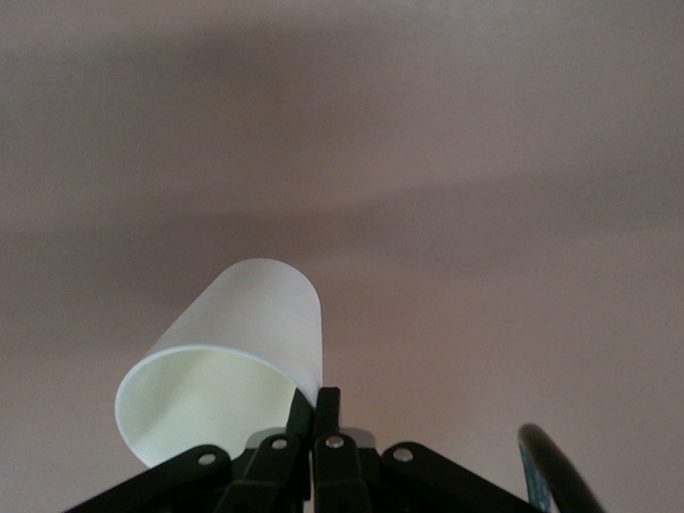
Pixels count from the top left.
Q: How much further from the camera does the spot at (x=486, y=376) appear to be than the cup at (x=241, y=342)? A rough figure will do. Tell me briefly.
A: Close to 9 in.
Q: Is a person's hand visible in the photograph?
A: No, no hand is visible in the photograph.
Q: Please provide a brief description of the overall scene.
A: A black mechanical gripper at the bottom of the view is positioned at the rim of a white, open-ended cylindrical object resembling a cup. The background is a plain, pinkish-brown surface with soft shadows. Part of a dark, curved object with a bluish area is visible at the lower right.
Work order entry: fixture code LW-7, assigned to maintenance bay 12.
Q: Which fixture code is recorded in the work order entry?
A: LW-7
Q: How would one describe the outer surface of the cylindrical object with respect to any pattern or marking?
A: Plain, with no visible pattern
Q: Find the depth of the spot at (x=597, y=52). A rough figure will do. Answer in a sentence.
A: It's 9 in away.
